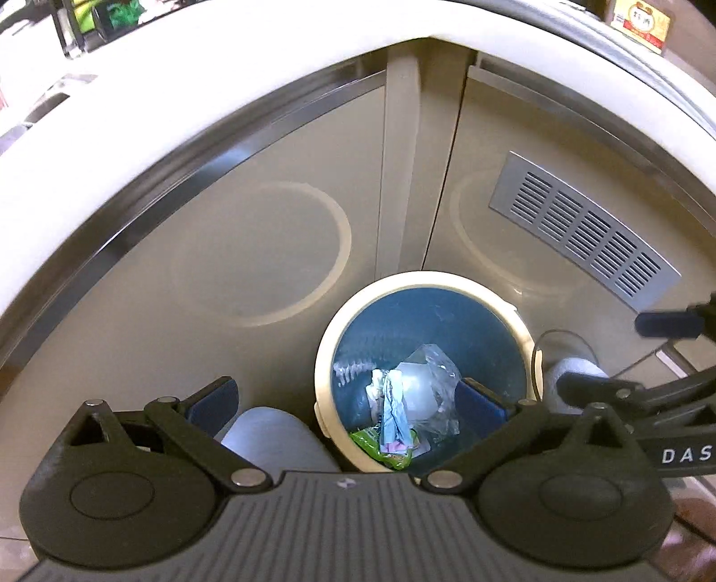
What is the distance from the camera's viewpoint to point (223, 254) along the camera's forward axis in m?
0.212

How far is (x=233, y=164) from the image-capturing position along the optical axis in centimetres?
17.2

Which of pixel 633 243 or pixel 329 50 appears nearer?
pixel 329 50

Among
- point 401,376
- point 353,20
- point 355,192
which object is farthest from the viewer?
point 401,376

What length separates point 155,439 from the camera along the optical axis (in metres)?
0.078

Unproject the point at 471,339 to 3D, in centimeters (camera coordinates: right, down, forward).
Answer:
(17.4, 7.3, 49.1)

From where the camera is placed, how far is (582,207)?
0.269m

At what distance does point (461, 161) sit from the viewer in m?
0.335

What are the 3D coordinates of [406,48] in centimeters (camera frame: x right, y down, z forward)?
(4.4, -21.7, 24.0)

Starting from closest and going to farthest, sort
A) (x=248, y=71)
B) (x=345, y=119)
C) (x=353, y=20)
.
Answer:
(x=248, y=71)
(x=353, y=20)
(x=345, y=119)

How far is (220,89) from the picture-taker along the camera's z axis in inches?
5.08

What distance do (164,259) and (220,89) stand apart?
98 mm

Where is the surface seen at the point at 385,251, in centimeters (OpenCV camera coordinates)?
(3.9, -5.5, 47.0)

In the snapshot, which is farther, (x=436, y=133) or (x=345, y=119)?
(x=436, y=133)

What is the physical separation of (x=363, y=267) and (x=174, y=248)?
0.940 feet

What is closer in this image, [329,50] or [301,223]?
[329,50]

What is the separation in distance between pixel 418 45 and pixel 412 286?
29.2cm

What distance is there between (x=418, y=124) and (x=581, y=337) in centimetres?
33.4

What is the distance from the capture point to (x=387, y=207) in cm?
39.2

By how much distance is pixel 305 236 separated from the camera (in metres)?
0.287

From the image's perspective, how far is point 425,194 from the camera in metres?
0.404

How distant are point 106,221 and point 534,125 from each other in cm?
32.8

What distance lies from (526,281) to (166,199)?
1.306 feet
